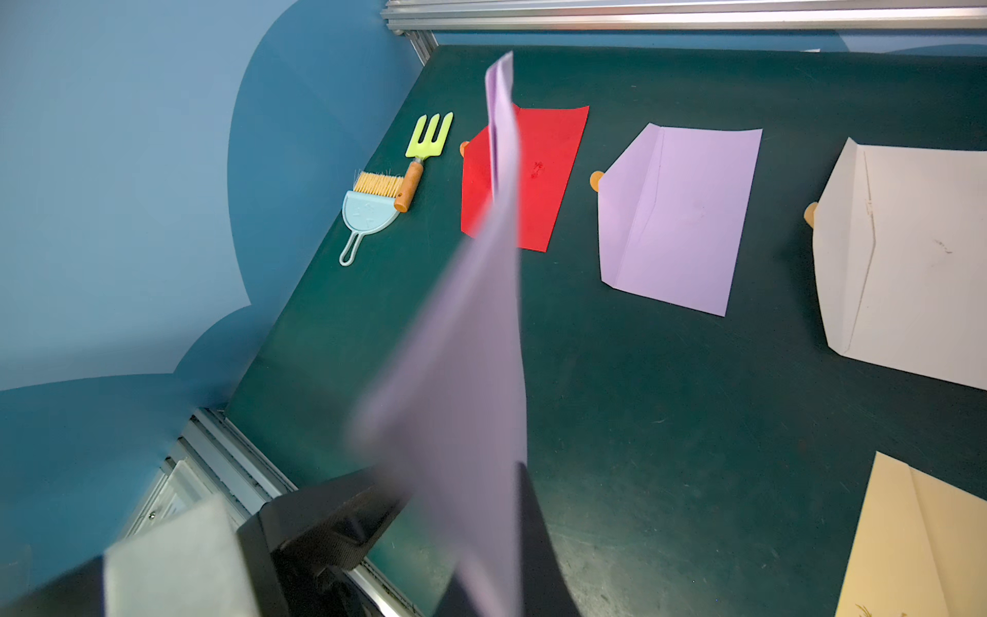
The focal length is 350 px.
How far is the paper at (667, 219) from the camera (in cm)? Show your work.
Physical span ≈ 21.9 cm
Edges: (652, 298), (686, 128)
Span in the image = √((686 − 652)² + (298 − 128)²) = 173 px
Distance = focal length × physical span ÷ span in the image = 350 × 21.9 ÷ 173 = 44.3 cm
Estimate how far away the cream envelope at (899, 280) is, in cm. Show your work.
Physical span ≈ 22.1 cm
Edges: (899, 147), (899, 369)
Span in the image = 369 − 147 = 222 px
Distance = focal length × physical span ÷ span in the image = 350 × 22.1 ÷ 222 = 34.8 cm
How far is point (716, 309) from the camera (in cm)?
36.0
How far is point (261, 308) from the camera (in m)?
0.569
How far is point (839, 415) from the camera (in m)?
0.300
